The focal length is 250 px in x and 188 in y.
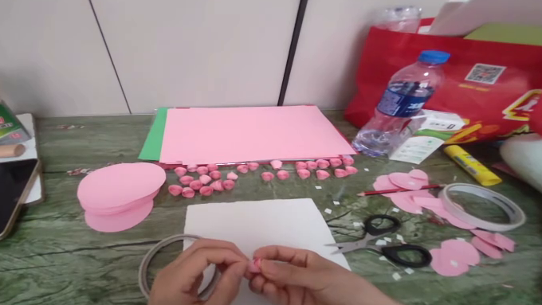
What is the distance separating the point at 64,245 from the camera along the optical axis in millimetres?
275

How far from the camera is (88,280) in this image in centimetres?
25.3

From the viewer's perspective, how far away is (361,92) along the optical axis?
54.8 centimetres

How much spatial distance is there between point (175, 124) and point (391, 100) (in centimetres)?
38.6

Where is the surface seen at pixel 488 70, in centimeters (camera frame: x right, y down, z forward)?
(30.7, -16.0, 41.7)

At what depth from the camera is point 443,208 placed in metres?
0.413

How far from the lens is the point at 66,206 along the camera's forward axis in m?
0.314

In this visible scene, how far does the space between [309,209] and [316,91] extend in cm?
36.9

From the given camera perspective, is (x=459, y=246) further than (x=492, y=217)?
No

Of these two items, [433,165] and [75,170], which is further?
[433,165]

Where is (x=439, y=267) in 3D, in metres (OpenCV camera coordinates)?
(0.184, 0.170, 0.339)

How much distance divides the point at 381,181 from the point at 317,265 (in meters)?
0.239

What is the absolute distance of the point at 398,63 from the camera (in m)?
0.461

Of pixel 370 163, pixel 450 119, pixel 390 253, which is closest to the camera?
pixel 390 253

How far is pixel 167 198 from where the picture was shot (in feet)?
1.157

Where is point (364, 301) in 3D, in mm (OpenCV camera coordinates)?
(71, 155, 230)

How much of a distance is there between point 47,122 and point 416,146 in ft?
2.283

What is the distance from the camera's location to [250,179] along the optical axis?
406mm

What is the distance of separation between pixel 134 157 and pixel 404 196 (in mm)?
436

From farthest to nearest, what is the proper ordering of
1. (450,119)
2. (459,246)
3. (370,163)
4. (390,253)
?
(370,163) → (450,119) → (459,246) → (390,253)

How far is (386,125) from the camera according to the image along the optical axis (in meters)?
0.450

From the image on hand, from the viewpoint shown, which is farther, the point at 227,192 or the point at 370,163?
the point at 370,163

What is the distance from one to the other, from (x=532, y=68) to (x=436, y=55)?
0.144 m
